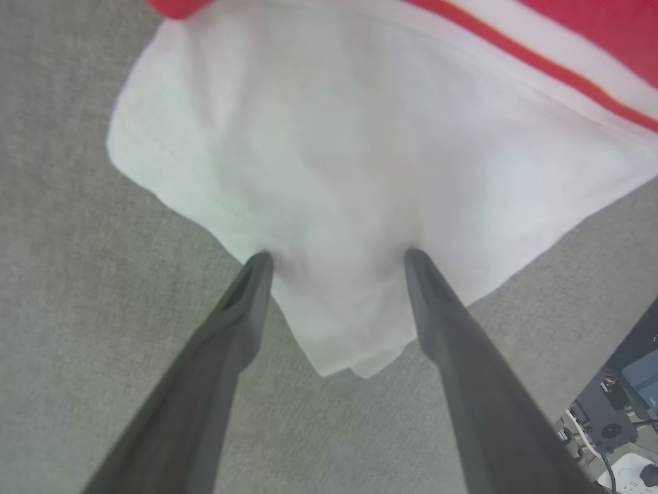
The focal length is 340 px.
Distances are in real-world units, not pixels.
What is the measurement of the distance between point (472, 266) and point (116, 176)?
0.119 metres

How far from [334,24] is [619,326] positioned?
14.8 cm

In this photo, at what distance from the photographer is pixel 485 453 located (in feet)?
0.177

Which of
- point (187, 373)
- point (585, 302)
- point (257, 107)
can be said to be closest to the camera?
point (187, 373)

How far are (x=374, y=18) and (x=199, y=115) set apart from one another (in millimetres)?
54

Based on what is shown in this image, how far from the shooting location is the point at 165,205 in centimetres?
10.9

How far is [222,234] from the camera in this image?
111 millimetres

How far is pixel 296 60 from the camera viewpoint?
3.56 inches

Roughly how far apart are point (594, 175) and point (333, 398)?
122mm

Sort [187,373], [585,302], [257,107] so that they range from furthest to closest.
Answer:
[585,302] → [257,107] → [187,373]

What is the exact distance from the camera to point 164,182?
0.345 ft

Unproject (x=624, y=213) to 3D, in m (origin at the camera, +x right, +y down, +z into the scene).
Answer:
(0.098, -0.011, 0.101)

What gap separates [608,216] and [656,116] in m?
0.032

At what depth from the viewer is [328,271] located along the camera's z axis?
4.39 inches

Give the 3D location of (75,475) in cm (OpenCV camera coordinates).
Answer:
(-12.2, 11.1, 16.6)

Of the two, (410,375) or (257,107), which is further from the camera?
(410,375)

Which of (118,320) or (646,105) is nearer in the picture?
(646,105)

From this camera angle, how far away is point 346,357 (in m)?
0.127

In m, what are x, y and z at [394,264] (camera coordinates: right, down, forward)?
(0.022, 0.006, 0.111)

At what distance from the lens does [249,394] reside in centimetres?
13.6

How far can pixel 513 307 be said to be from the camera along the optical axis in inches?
4.71

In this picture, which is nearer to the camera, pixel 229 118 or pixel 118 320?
pixel 229 118

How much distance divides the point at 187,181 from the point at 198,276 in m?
0.033
